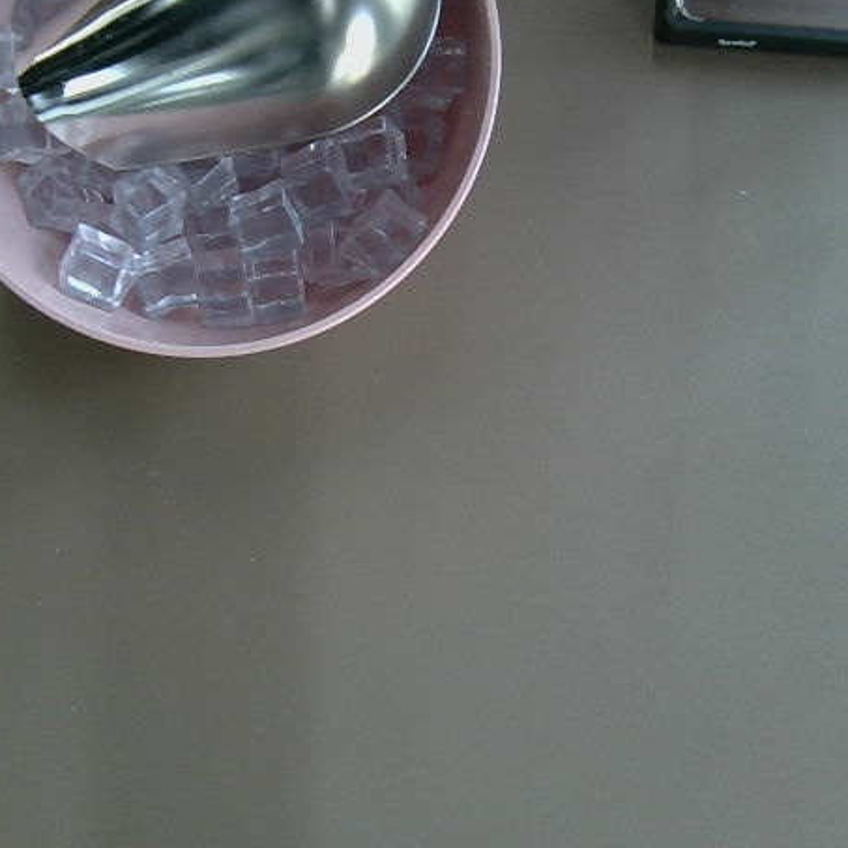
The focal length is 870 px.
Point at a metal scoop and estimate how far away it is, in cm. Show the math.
Pixel: (197, 53)
Edges: (19, 58), (422, 58)
Span in the image = 422 − 19 = 403 px
Real span ≈ 15.0 cm
Distance = focal length × real span ÷ span in the image = 870 × 15.0 ÷ 403 = 32.4 cm
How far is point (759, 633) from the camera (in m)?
0.39
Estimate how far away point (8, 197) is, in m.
0.34
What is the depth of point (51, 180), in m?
0.34
